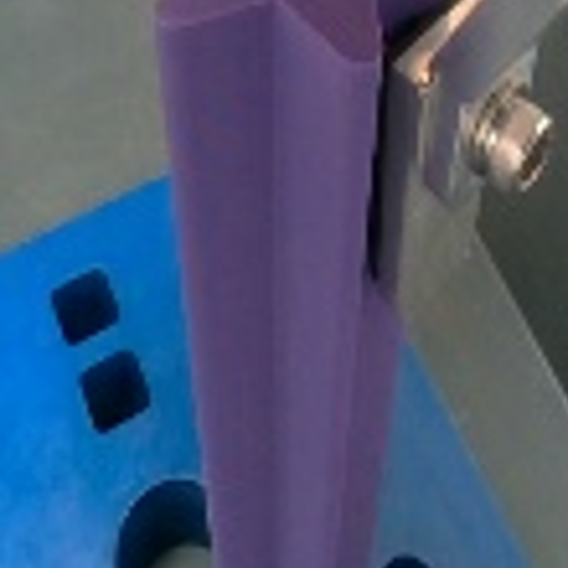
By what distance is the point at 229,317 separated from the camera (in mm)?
141

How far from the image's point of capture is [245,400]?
0.153 meters

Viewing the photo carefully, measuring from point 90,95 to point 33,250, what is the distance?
0.411 ft

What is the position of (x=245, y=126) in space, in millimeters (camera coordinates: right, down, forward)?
(-6, -17, 121)

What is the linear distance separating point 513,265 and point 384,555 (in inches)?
6.14

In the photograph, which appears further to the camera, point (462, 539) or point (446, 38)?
point (462, 539)

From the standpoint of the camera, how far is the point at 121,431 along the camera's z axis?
30.3 centimetres

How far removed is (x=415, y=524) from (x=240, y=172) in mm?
192

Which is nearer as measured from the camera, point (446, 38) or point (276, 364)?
point (446, 38)

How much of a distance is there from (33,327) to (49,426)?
3.4 centimetres

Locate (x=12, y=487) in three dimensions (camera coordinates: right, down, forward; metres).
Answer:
(-0.098, 0.056, 0.292)

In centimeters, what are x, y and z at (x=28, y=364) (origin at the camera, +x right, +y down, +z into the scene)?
(-9.9, 2.4, 31.5)

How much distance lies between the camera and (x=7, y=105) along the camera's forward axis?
439mm

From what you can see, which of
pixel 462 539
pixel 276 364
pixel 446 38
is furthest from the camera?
pixel 462 539

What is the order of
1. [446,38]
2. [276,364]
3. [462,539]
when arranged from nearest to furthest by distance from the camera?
[446,38]
[276,364]
[462,539]

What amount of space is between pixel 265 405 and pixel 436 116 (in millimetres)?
57

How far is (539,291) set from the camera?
382 millimetres

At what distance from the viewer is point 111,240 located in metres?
0.341

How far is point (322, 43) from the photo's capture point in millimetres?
109

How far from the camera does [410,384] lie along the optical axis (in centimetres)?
31.7

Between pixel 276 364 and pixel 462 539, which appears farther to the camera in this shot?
pixel 462 539

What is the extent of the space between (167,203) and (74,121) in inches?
4.40

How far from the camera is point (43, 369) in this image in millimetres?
314
